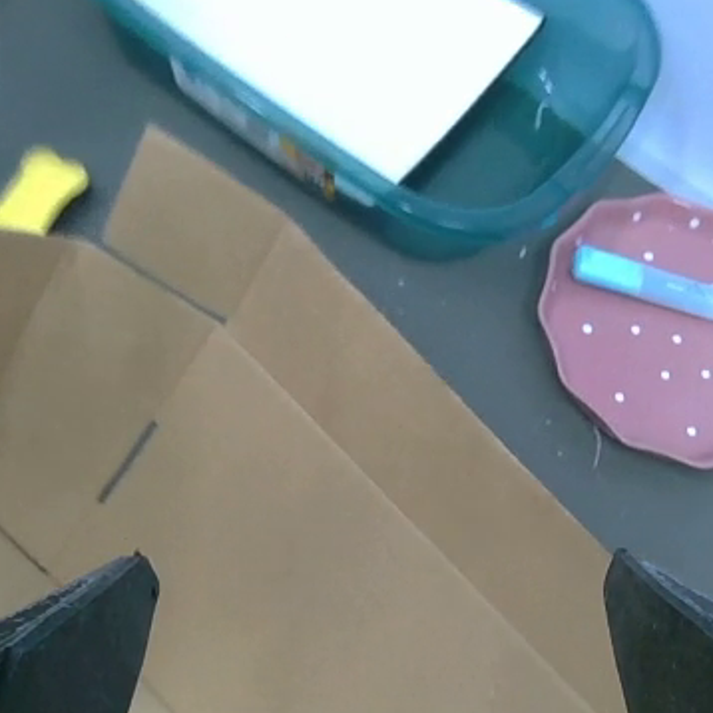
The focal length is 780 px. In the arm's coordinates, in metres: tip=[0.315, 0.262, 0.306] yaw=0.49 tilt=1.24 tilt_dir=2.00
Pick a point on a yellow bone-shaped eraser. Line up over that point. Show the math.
Yellow bone-shaped eraser: at (46, 182)
Spot straight below the gripper: (291, 685)
Gap right in the image ≈ -0.156 m
Gap up in the image ≈ 0.286 m
Image right, in the arm's axes = (cos(yaw), sin(yaw)) = (cos(0.49), sin(0.49)) = (0.882, 0.471)
Image up, in the arm's axes = (-sin(yaw), cos(yaw)) = (-0.471, 0.882)
Move = gap right * image right + gap up * image up = -0.156 * (0.882, 0.471) + 0.286 * (-0.471, 0.882) = (-0.272, 0.179) m
New position = tip + move = (0.315, 0.262) + (-0.272, 0.179) = (0.043, 0.441) m
Length of the move = sqrt((-0.272)^2 + 0.179^2) = 0.326 m
Lined up already (within 0.02 m)? 0.326 >= 0.02, so no
